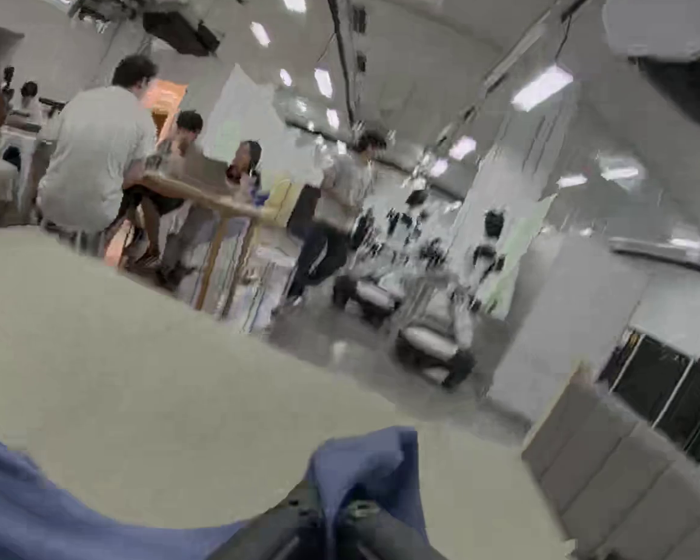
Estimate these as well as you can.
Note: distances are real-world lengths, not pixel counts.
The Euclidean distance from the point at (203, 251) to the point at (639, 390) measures 4.63 m.
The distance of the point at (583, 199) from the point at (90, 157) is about 7.99 m.
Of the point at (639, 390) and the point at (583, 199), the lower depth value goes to the point at (639, 390).
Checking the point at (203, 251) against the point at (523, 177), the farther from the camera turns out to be the point at (523, 177).
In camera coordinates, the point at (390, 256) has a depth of 3.73 m.
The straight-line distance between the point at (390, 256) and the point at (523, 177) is 3.37 m.
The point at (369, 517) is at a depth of 0.08 m.
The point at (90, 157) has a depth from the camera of 1.19 m.
